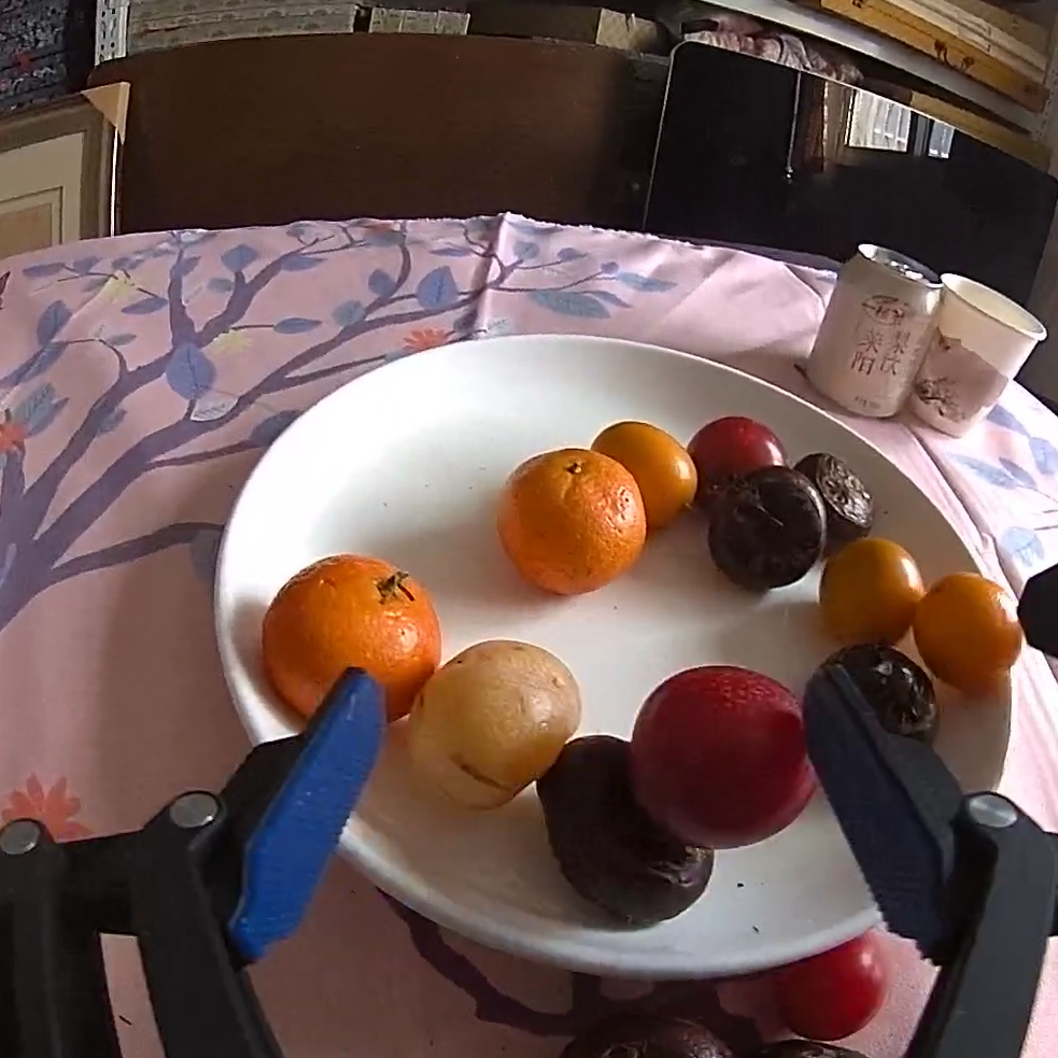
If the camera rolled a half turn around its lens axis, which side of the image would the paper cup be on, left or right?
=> Left
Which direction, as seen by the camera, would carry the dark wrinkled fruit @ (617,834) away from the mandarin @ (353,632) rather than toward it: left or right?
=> Right
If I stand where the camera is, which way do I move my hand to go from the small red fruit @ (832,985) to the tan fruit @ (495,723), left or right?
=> Left
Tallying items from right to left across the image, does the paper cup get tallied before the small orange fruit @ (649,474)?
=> Yes
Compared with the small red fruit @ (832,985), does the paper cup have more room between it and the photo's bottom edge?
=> Yes
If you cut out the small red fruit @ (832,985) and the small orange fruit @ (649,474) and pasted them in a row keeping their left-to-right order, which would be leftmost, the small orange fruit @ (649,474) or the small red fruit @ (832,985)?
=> The small orange fruit
